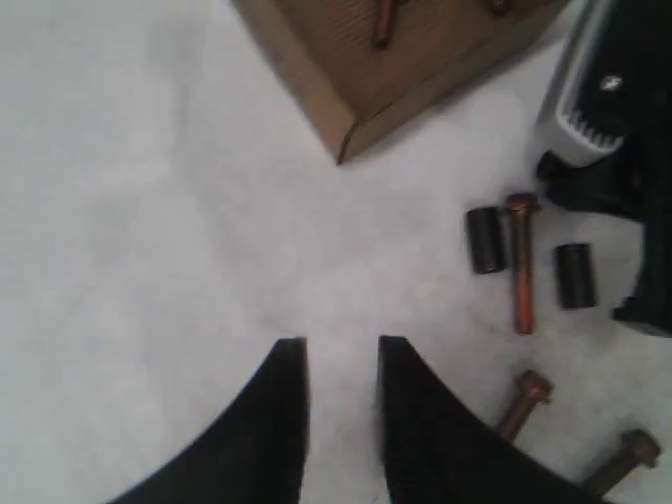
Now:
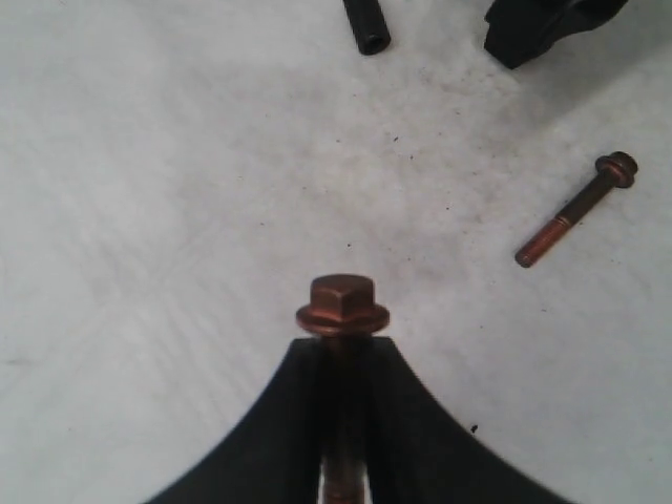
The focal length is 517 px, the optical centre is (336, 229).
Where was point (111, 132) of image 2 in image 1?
[147, 349]
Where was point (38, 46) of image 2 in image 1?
[79, 244]
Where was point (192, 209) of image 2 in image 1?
hidden
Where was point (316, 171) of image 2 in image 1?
[350, 409]
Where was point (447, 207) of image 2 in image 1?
hidden
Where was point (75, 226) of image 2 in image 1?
[99, 454]
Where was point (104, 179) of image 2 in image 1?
[134, 401]
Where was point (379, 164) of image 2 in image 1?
hidden
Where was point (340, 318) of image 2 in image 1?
moved
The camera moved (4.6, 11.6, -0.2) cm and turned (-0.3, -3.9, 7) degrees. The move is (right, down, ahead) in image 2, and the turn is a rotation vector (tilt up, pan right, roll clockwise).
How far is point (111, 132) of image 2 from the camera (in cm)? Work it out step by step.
Match in image 1: (147, 349)
Lens distortion: small
Corrected for the turn = (147, 349) rotated by (0.3, 3.9, -7) degrees = (201, 363)
Shift in y = 363 - 132 = 231 px
Pixels from centre = 363 - 229 = 134 px
Depth = (focal length * move down - pixels from centre * move ahead) / shift = (517 * 11.6 - 134 * (-0.2)) / 231 = (5997.2 - (-26.8)) / 231 = 6024 / 231 = 26.1 cm
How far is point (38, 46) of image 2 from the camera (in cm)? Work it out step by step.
Match in image 1: (79, 244)
Lens distortion: small
Corrected for the turn = (79, 244) rotated by (0.3, 3.9, -7) degrees = (125, 269)
Shift in y = 269 - 46 = 223 px
Pixels from centre = 269 - 229 = 40 px
Depth = (focal length * move down - pixels from centre * move ahead) / shift = (517 * 11.6 - 40 * (-0.2)) / 223 = (5997.2 - (-8)) / 223 = 6005.2 / 223 = 26.9 cm
